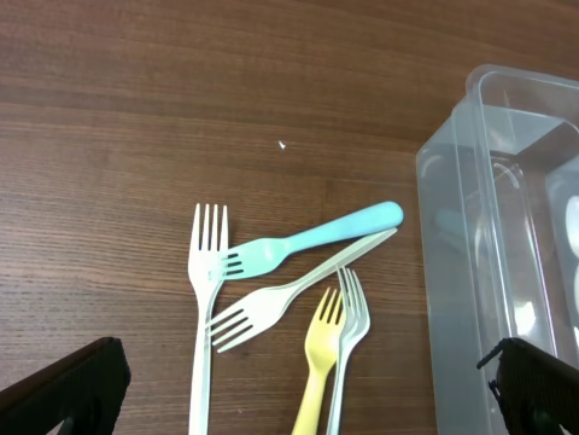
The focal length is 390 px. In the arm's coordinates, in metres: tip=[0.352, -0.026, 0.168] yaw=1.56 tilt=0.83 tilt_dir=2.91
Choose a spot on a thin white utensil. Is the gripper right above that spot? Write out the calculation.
Thin white utensil: at (253, 314)
Going straight down, the gripper lands at: (247, 358)
Gap right in the image ≈ 0.003 m
Gap up in the image ≈ 0.028 m
Image right, in the arm's axes = (cos(yaw), sin(yaw)) = (cos(1.56), sin(1.56)) = (0.011, 1.000)
Image up, in the arm's axes = (-sin(yaw), cos(yaw)) = (-1.000, 0.011)
Move = gap right × image right + gap up × image up = 0.003 × (0.011, 1.000) + 0.028 × (-1.000, 0.011) = (-0.028, 0.003) m
New position = tip + move = (0.352, -0.026) + (-0.028, 0.003) = (0.324, -0.023) m
Length of the move = √((-0.028)² + 0.003²) = 0.028 m
Lined up (within 0.02 m)? 0.028 ≥ 0.02, so no
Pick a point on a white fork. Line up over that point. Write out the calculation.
White fork: at (205, 273)
Going straight down, the gripper lands at: (247, 358)
Gap right in the image ≈ -0.033 m
Gap up in the image ≈ 0.055 m
Image right, in the arm's axes = (cos(yaw), sin(yaw)) = (cos(1.56), sin(1.56)) = (0.011, 1.000)
Image up, in the arm's axes = (-sin(yaw), cos(yaw)) = (-1.000, 0.011)
Move = gap right × image right + gap up × image up = -0.033 × (0.011, 1.000) + 0.055 × (-1.000, 0.011) = (-0.055, -0.032) m
New position = tip + move = (0.352, -0.026) + (-0.055, -0.032) = (0.297, -0.058) m
Length of the move = √((-0.055)² + (-0.032)²) = 0.064 m
Lined up before the move (within 0.02 m)? 0.064 ≥ 0.02, so no
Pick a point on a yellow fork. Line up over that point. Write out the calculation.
Yellow fork: at (326, 326)
Going straight down, the gripper lands at: (247, 358)
Gap right in the image ≈ 0.054 m
Gap up in the image ≈ 0.022 m
Image right, in the arm's axes = (cos(yaw), sin(yaw)) = (cos(1.56), sin(1.56)) = (0.011, 1.000)
Image up, in the arm's axes = (-sin(yaw), cos(yaw)) = (-1.000, 0.011)
Move = gap right × image right + gap up × image up = 0.054 × (0.011, 1.000) + 0.022 × (-1.000, 0.011) = (-0.021, 0.054) m
New position = tip + move = (0.352, -0.026) + (-0.021, 0.054) = (0.331, 0.028) m
Length of the move = √((-0.021)² + 0.054²) = 0.058 m
Lined up before the move (within 0.02 m)? 0.058 ≥ 0.02, so no
